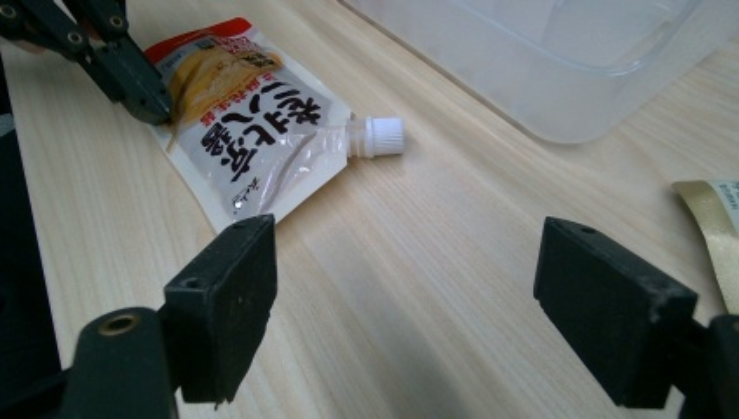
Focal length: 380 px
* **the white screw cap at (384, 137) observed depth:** 0.186 m
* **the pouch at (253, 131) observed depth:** 0.182 m
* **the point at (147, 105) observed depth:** 0.189 m
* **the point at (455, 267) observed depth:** 0.153 m
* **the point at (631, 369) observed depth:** 0.066 m
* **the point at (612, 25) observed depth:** 0.217 m
